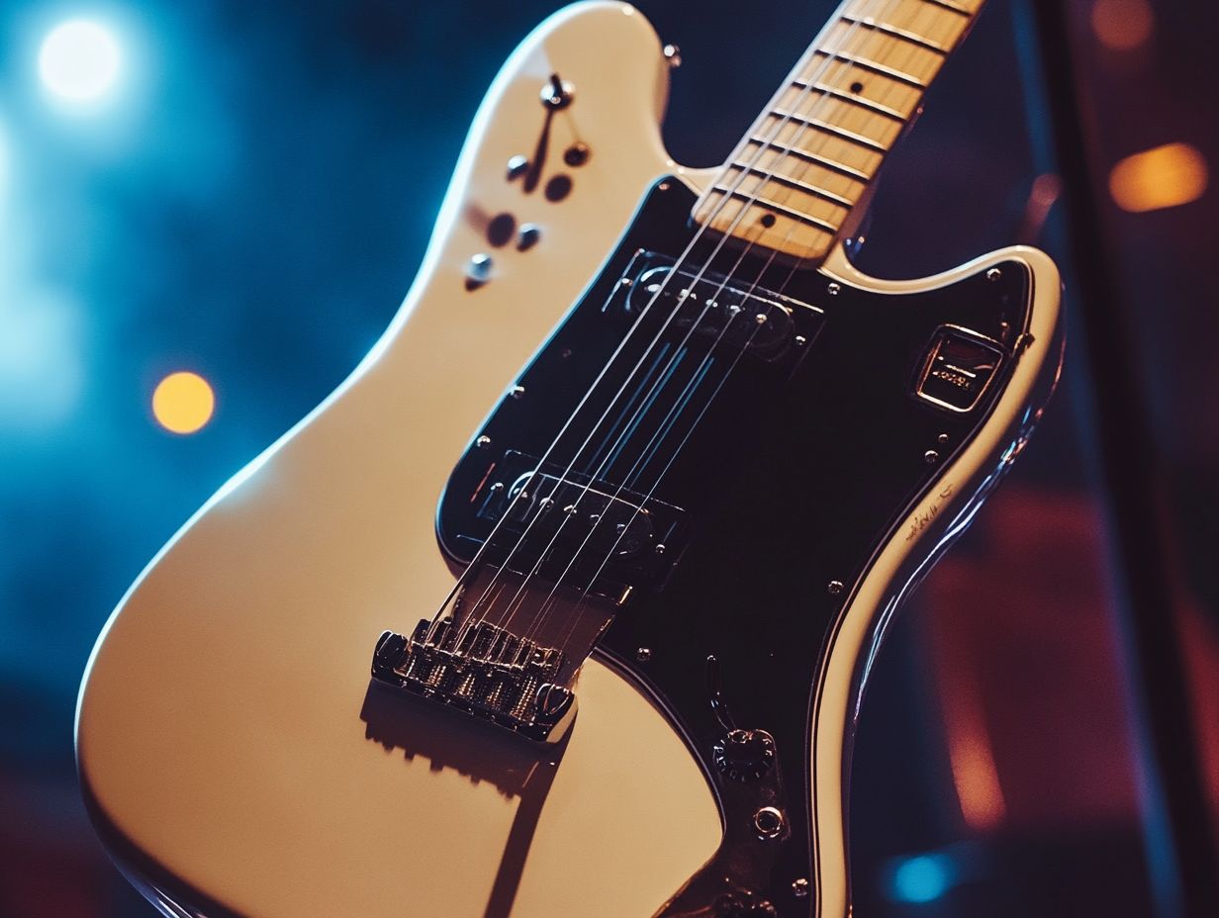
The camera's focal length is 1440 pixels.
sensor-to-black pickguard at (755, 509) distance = 0.540 m
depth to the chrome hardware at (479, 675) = 0.508 m
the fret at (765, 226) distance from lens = 0.609 m
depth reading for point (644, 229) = 0.616 m
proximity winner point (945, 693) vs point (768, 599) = point (768, 599)
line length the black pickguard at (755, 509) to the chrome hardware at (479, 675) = 0.120 m
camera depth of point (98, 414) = 0.818 m
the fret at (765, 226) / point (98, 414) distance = 0.420 m
